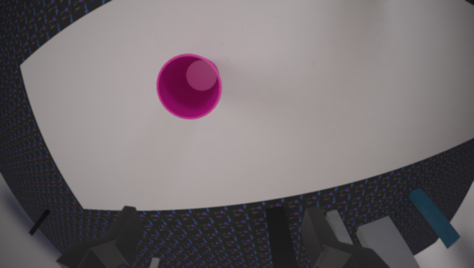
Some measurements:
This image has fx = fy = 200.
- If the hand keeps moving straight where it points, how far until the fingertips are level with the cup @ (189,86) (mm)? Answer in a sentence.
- The gripper's remaining advance to be level with the cup @ (189,86) is 269 mm.
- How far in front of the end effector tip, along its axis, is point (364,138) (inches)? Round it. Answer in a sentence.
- In the pointing direction, the distance still to close between the jaws and point (364,138) is 11 in.
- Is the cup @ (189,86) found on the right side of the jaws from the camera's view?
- No
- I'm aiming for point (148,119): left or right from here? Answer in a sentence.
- To line up with point (148,119), the gripper must shift left.
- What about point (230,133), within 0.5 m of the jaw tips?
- Yes
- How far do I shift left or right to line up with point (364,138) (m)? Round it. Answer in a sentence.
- The horizontal offset in the image from the tool tip to point (364,138) is 0.30 m to the right.
